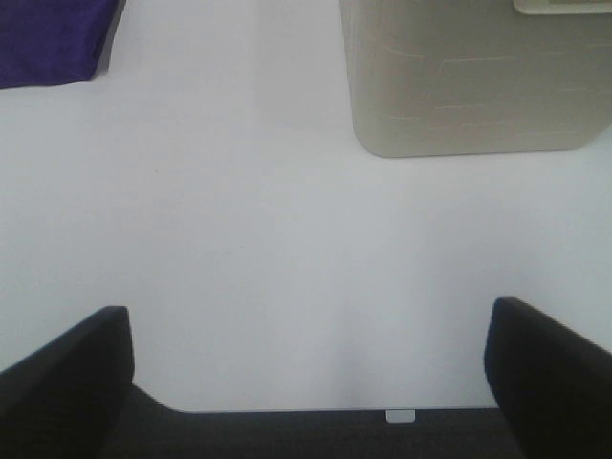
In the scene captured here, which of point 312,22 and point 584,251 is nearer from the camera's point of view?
point 584,251

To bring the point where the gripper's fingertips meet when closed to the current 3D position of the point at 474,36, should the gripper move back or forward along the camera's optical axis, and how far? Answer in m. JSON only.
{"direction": "forward", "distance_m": 0.147}

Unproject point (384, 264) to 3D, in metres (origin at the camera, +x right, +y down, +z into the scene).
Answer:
(0.060, 0.039, 0.364)

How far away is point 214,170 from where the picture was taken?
1.321 feet

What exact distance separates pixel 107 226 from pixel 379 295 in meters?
0.220

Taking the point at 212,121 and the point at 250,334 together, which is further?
the point at 212,121

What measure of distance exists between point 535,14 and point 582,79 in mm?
79

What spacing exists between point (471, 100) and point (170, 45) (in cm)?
29.1

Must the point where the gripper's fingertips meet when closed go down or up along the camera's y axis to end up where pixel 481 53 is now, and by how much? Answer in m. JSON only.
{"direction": "up", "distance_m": 0.124}

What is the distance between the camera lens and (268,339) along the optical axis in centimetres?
34.4

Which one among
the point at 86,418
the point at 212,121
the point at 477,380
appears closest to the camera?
the point at 86,418

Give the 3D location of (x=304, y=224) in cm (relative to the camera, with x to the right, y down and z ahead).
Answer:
(-0.1, 0.9, 37.9)

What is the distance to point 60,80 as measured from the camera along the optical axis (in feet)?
1.455

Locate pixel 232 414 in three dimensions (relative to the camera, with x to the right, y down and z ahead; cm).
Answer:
(-4.9, 13.6, 32.4)

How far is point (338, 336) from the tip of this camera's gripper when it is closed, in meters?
0.232

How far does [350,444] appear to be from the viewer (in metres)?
0.316

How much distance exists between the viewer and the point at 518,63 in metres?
0.289

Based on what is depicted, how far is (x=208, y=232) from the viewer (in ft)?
1.243

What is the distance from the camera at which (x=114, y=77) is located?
0.447 meters

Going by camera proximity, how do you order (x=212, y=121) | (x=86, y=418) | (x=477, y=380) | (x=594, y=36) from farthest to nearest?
(x=212, y=121), (x=477, y=380), (x=594, y=36), (x=86, y=418)

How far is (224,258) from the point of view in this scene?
369 millimetres

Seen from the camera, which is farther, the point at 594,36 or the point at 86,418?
the point at 594,36

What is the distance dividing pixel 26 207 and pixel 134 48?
17.9 centimetres

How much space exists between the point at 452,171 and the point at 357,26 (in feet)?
0.495

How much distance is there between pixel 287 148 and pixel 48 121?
215mm

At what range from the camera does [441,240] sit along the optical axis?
0.371 m

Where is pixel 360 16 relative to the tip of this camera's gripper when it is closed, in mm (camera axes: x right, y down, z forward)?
(32, -150, 171)
